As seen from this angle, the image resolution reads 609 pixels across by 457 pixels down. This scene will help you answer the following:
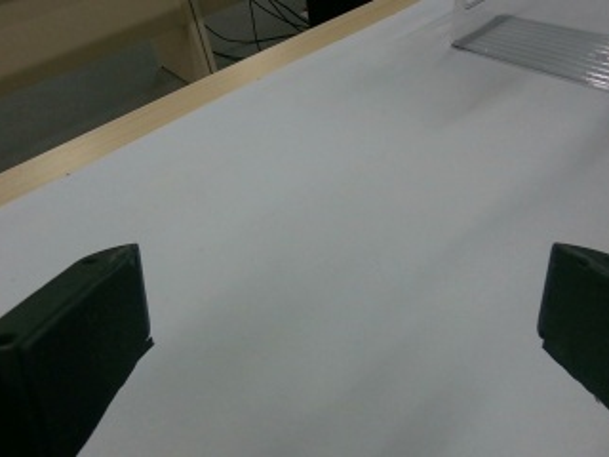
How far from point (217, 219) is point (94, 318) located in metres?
0.21

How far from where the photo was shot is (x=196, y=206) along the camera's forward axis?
300 millimetres

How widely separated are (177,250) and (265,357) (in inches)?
3.98

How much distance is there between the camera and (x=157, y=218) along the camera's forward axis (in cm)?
29.6

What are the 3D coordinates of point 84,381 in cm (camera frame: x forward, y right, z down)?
(7.3, -3.9, 2.7)

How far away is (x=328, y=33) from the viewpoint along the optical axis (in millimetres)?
521

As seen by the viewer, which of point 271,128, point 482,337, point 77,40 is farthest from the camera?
point 77,40

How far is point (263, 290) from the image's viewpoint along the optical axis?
0.24 metres

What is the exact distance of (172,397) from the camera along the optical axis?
20.4 centimetres

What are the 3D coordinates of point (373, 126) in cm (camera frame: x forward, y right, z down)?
(34.2, 5.8, -8.5)

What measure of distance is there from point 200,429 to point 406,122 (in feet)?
0.88

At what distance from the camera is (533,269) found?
22.9 cm

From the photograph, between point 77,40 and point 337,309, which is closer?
point 337,309

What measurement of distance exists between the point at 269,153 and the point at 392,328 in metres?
0.18

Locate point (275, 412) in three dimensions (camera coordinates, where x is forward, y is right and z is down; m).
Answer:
(0.192, -0.014, 0.086)

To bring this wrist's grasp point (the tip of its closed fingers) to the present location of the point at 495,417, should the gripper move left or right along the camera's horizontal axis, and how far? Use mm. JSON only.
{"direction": "right", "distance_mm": 73}

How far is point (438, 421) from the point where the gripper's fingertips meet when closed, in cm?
11.4

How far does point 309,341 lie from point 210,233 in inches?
4.22

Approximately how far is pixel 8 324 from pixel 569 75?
16.88 inches

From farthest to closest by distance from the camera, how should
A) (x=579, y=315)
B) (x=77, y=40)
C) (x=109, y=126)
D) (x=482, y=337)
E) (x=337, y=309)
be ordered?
(x=77, y=40)
(x=109, y=126)
(x=337, y=309)
(x=482, y=337)
(x=579, y=315)

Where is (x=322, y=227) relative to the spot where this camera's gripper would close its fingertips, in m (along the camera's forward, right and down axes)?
(0.157, 0.001, -0.008)

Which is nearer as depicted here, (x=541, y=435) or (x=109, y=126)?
(x=541, y=435)

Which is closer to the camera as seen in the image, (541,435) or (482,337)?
(541,435)

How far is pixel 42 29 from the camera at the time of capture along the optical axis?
4.264 ft

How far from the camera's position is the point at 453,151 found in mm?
308

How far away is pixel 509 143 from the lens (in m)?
0.31

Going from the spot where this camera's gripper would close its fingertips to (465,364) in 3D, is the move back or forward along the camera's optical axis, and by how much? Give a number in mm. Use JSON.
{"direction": "forward", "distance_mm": 83}
